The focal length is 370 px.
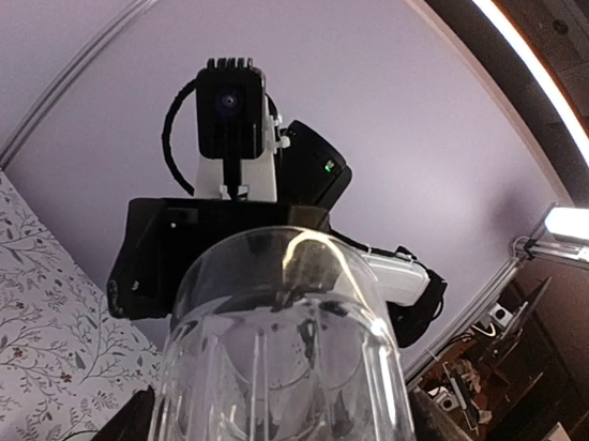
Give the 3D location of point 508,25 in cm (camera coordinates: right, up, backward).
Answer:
(116.5, 106.0, -156.0)

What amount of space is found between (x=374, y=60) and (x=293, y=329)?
0.76 m

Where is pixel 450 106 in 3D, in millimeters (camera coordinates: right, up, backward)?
(349, 255, -741)

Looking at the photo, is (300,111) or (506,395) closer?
(300,111)

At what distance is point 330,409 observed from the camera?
0.06 meters

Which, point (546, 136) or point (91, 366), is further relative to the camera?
point (546, 136)

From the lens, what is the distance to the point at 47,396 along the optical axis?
33.3 centimetres

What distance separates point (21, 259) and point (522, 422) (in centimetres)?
578.9

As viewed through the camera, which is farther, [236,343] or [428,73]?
[428,73]

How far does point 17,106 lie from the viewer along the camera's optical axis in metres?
0.58

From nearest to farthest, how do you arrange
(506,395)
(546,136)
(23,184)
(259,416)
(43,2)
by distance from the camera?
(259,416)
(43,2)
(23,184)
(546,136)
(506,395)

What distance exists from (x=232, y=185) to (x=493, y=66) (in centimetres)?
285.1

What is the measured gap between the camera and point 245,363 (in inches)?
2.80

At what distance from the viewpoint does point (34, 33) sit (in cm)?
47.5

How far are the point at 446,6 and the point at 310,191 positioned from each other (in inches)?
108.48

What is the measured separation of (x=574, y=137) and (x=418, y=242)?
178.6 cm

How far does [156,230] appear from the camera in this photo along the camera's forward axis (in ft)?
0.58

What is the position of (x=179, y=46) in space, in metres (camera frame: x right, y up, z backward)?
(-0.239, 0.369, -0.685)

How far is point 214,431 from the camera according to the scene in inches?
2.33

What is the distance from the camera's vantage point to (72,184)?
67.8cm

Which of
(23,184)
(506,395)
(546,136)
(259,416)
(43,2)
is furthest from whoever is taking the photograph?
(506,395)

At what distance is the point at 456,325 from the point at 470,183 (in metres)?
0.33

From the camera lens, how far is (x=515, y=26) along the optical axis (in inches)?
61.10
